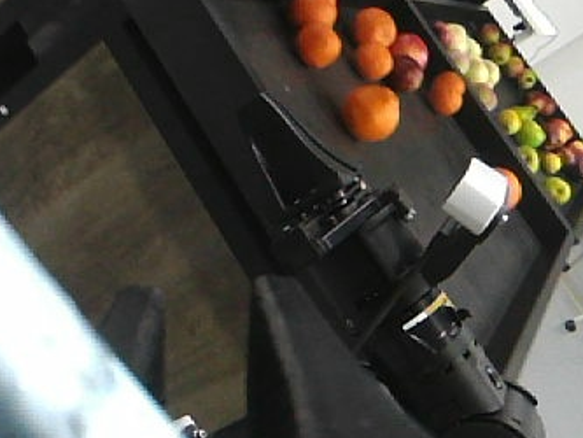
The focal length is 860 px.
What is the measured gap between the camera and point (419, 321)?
0.50 meters

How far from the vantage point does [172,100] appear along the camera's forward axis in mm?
1155

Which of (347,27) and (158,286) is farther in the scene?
(347,27)

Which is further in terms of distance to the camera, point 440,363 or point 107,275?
point 107,275

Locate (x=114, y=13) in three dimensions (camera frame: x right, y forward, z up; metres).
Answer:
(-0.245, 1.167, 0.286)

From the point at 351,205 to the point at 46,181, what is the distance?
0.84m

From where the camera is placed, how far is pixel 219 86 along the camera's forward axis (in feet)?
3.65

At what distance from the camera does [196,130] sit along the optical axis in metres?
1.16

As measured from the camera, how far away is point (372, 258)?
55.2 cm

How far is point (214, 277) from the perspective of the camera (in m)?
1.19

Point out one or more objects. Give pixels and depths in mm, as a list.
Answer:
- black fruit stand (240,4): 1358 mm

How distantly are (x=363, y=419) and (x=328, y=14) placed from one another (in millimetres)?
1454

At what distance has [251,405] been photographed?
0.383 ft

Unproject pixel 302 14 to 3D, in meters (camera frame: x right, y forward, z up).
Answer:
(0.019, 1.479, 0.353)

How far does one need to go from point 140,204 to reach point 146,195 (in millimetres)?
17

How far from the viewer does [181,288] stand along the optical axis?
121.2 centimetres

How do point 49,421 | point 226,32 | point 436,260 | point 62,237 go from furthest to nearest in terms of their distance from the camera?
point 62,237
point 226,32
point 436,260
point 49,421
